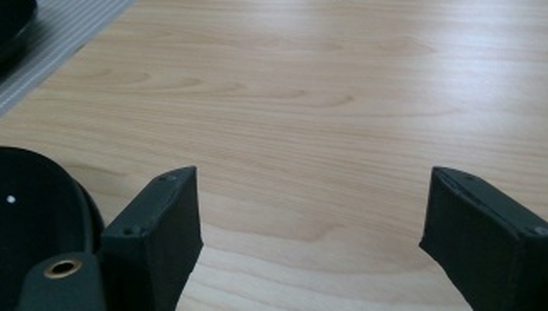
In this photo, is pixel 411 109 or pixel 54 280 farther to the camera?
pixel 411 109

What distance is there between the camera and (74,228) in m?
0.164

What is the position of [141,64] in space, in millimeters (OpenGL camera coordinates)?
(-113, 77, -314)

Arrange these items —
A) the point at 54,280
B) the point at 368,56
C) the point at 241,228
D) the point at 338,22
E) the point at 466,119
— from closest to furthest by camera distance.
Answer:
the point at 54,280
the point at 241,228
the point at 466,119
the point at 368,56
the point at 338,22

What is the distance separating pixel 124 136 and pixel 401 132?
18.4cm

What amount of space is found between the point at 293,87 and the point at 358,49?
62 millimetres

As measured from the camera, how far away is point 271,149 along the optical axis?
222 mm

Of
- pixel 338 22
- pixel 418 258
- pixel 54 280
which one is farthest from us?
pixel 338 22

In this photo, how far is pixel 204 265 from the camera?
7.01 inches

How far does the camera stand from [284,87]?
260 mm

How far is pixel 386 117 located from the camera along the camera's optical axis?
224mm

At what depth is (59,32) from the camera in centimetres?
38.5

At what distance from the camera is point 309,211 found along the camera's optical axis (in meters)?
0.189

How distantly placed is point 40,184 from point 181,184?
0.464ft

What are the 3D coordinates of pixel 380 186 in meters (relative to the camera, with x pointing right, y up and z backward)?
(0.057, -0.017, -0.191)

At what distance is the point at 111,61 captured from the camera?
0.326 meters

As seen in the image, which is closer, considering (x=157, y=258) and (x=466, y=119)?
(x=157, y=258)

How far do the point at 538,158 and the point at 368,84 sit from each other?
0.109 m

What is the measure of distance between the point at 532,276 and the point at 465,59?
220 millimetres

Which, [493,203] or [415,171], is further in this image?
[415,171]

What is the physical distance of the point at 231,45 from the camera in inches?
12.10

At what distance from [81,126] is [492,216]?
0.901 feet

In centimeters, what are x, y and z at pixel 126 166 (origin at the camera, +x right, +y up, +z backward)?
(-9.4, -0.7, -23.4)
